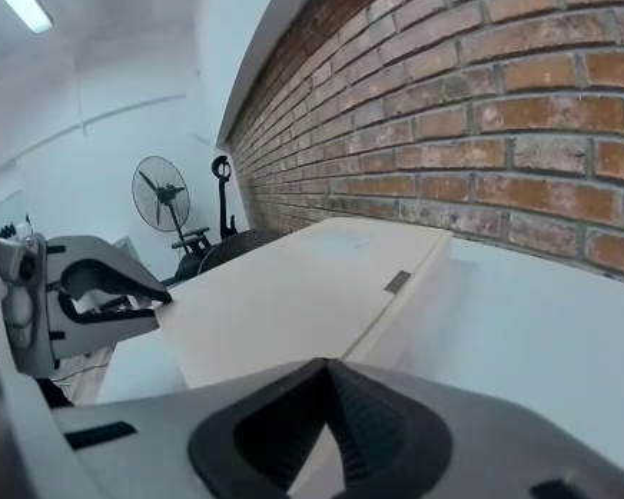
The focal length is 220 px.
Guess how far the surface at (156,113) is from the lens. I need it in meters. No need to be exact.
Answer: 1.90
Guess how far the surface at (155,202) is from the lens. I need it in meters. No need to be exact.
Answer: 1.93
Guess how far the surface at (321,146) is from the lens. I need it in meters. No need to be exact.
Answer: 0.69
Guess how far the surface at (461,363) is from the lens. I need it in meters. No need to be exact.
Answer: 0.16
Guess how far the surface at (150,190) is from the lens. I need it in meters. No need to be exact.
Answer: 1.88
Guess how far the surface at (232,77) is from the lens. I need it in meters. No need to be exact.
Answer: 0.89
